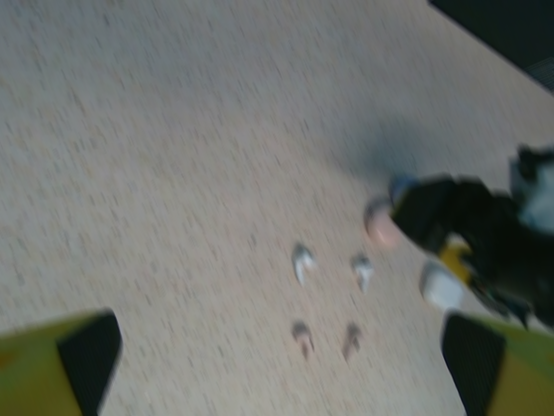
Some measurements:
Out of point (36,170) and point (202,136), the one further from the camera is point (202,136).
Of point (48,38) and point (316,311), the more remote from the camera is point (316,311).
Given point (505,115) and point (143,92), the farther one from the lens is point (505,115).
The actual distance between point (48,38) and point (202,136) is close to 14.1 centimeters.
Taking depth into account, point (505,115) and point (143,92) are 58.0 centimeters apart.
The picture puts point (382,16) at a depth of 45.4 centimeters.
